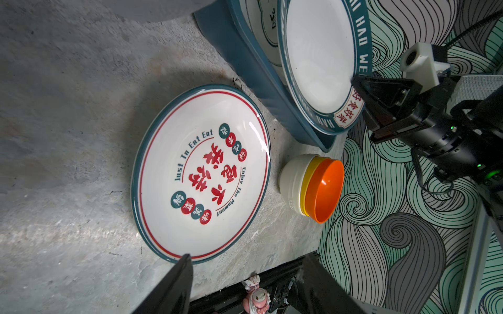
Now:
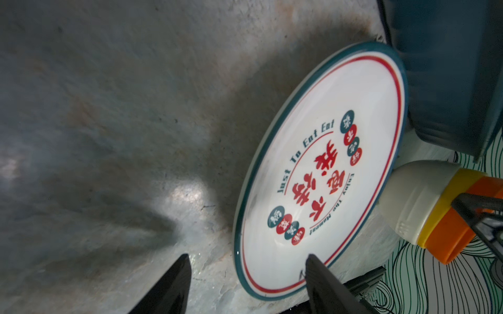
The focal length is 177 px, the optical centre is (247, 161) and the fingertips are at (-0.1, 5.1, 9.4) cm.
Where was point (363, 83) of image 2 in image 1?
[225, 106]
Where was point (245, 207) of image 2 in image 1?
[138, 183]
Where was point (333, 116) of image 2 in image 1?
[210, 127]
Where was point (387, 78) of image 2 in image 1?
[241, 103]
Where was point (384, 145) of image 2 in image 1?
[260, 145]
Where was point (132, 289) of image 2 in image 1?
[50, 260]
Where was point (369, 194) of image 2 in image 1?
[261, 181]
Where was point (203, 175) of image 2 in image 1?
[108, 168]
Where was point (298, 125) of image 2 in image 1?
[178, 133]
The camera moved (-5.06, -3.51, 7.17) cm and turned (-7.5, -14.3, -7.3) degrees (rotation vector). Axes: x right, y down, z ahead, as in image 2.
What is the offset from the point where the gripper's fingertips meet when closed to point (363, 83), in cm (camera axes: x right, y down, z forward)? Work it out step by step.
Match in image 1: (225, 106)
Lens distortion: small
With the camera's turn undone = (225, 106) rotated by (7.5, 14.3, 7.3) degrees = (279, 79)
Disparity in x = 279 − 363 = -84 px
Pixels from centre = 279 − 247 = 32 px
Depth = (focal length × move right − pixels from centre × move ahead) ÷ disparity = (177 × (-5.06) − 32 × 7.17) ÷ (-84) = (-895.62 − 229.44) ÷ (-84) = -1125.06 ÷ (-84) = 13.4 cm
Right of the camera ≈ 8.9 cm
Down from the camera ≈ -5.5 cm
From the fingertips = (right, down, depth) − fingertips = (8.9, -5.5, 13.4) − (-0.1, 5.1, 9.4) = (9.0, -10.6, 4.0) cm
If I closed now, would that point be between the fingertips? no
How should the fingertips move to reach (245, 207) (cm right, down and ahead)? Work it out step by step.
Match in image 1: (138, 183)
Lens distortion: small
With the camera's turn undone = (138, 183) rotated by (7.5, 14.3, 7.3) degrees = (192, 149)
Disparity in y = 149 − 207 = -58 px
Pixels from centre = 149 − 161 = -12 px
Depth = (focal length × move down − pixels from centre × move ahead) ÷ disparity = (177 × (-3.51) − (-12) × 7.17) ÷ (-58) = (-621.27 − (-86.04)) ÷ (-58) = -535.23 ÷ (-58) = 9.2 cm
Right of the camera ≈ -0.1 cm
Down from the camera ≈ 2.2 cm
From the fingertips = (right, down, depth) − fingertips = (-0.1, 2.2, 9.2) − (-0.1, 5.1, 9.4) = (0.0, -2.9, -0.2) cm
If I closed now, would that point be between the fingertips? no
